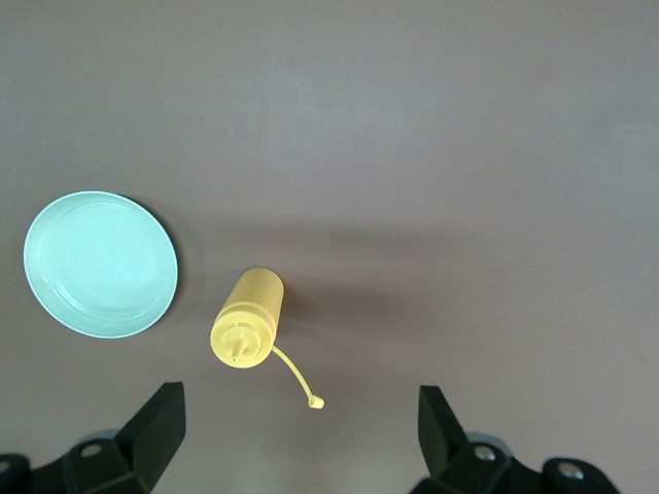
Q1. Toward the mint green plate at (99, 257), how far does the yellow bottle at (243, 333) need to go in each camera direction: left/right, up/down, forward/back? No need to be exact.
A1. 23 cm left, 7 cm up and 16 cm forward

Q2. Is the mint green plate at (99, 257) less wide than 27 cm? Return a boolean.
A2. true

